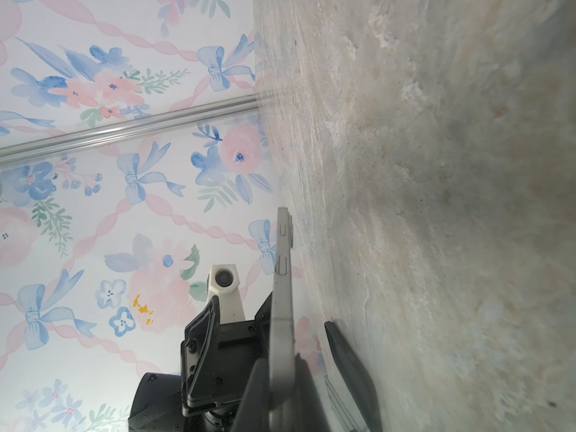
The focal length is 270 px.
The range from the camera to the surface at (18, 53) is 19 inches.
The Euclidean distance from the surface at (255, 358) to the surface at (416, 35) measures 10 inches.
Seen from the camera, the surface at (314, 121) lies at a depth of 12 inches.
The real-world distance between the surface at (50, 315) and the surface at (18, 53) is approximately 21 inches.
Of the surface at (353, 221) and the surface at (139, 15), the one in front from the camera's view is the surface at (353, 221).
From the lens, the surface at (416, 35) is about 5 inches away.
Looking through the camera, the surface at (50, 315) is about 24 inches away.
From the viewpoint of this photo, the surface at (255, 358) is 10 inches away.
